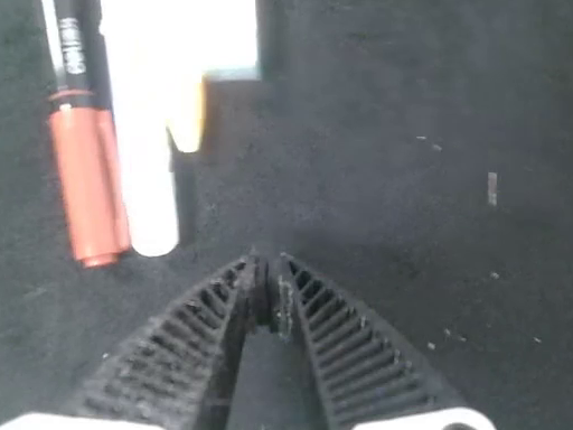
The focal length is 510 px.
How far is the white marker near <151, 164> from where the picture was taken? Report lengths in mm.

The camera is separated from the white marker near <151, 164> by 131 millimeters.

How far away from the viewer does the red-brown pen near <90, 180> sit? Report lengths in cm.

From the lens, the red-brown pen near <90, 180> is about 13 centimeters away.

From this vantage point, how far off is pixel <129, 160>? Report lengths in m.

Measured from the camera, pixel <129, 160> is 0.13 meters away.

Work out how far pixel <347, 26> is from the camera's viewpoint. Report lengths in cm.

The range from the camera to pixel <347, 26> is 14 centimeters.

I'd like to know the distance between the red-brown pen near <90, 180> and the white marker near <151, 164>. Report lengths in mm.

A straight line from the red-brown pen near <90, 180> to the white marker near <151, 164> would be 16 millimeters long.

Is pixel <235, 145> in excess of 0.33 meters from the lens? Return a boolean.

false

